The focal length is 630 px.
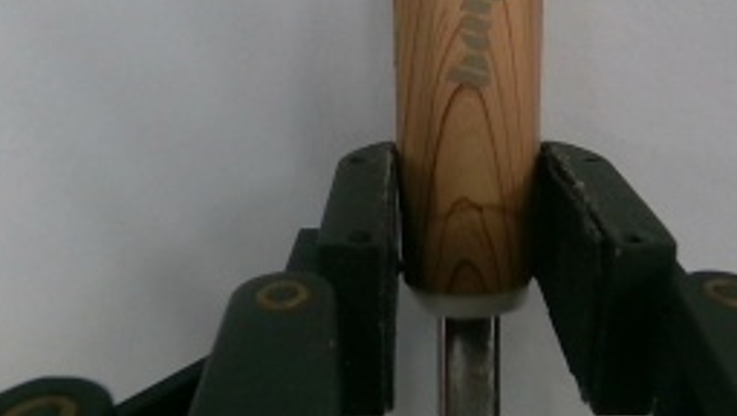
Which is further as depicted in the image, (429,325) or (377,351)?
(429,325)

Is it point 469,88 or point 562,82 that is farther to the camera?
point 562,82

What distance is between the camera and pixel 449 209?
3.28 inches

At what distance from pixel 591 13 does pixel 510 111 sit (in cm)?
3.6

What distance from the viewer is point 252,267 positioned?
121 mm

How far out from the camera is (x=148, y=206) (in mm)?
120

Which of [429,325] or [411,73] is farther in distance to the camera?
[429,325]

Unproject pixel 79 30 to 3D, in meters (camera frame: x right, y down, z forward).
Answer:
(-0.050, -0.031, 0.114)

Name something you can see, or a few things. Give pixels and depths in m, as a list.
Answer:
- handle (466, 47): 0.080 m

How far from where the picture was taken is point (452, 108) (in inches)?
3.19

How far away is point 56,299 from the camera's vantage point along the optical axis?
127mm

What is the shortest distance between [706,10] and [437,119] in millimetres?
56

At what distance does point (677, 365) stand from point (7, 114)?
117 millimetres

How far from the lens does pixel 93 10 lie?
113 mm

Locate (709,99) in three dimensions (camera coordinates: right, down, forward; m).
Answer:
(0.060, -0.019, 0.104)

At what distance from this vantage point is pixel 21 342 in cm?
13.0

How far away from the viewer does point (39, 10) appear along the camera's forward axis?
0.114 metres

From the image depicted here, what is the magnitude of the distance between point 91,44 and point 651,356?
4.08 inches
